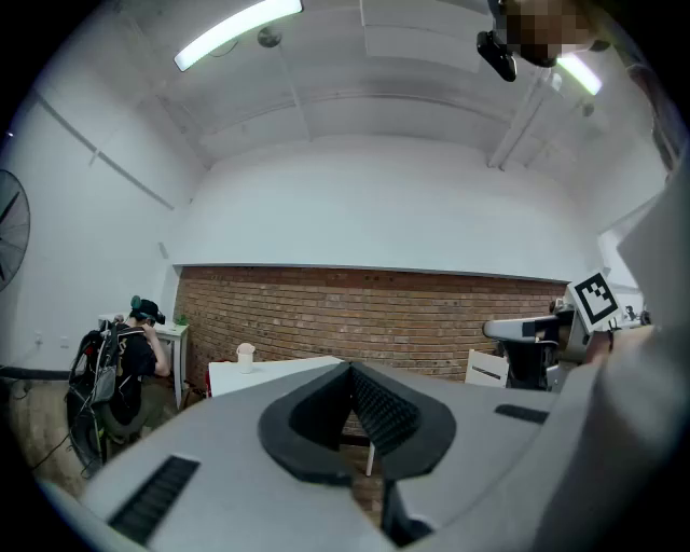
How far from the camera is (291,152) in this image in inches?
63.19

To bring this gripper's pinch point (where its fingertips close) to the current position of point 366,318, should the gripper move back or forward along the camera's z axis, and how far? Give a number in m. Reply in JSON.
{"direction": "forward", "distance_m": 1.099}

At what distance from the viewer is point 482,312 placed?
110.3 centimetres

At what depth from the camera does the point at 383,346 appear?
114.0 centimetres

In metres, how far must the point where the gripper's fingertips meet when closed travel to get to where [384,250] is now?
1.132

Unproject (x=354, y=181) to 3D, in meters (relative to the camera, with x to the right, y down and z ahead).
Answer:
(0.068, -0.878, 1.366)

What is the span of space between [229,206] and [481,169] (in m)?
2.807

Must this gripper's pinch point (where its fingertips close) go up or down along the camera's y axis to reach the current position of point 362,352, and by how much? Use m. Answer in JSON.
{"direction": "down", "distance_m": 0.504}

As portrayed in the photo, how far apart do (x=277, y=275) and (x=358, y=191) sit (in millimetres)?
1036

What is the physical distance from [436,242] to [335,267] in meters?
0.802

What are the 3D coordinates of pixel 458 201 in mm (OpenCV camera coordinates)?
(996, -680, 1206)

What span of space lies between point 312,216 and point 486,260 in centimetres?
149.0

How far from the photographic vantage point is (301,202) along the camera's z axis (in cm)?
137.9

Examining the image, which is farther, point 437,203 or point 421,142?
point 421,142

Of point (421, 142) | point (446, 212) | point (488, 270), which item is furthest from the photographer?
point (421, 142)

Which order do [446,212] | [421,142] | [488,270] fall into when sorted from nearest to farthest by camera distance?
[488,270]
[446,212]
[421,142]

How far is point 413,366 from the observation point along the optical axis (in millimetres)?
1074

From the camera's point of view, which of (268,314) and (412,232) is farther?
(268,314)

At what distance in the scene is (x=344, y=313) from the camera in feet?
4.067

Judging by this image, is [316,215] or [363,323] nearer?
[363,323]

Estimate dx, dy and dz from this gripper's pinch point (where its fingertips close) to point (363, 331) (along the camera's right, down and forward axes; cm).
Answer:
(12.0, 35.5, 107.5)

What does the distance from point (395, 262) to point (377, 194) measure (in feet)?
2.070

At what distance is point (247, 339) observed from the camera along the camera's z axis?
1.268 meters

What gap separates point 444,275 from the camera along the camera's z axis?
1.218m

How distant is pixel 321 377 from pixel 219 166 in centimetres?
311.0

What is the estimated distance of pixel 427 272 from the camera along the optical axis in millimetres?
1155

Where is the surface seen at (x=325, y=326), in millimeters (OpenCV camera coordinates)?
(-169, 381, 1230)
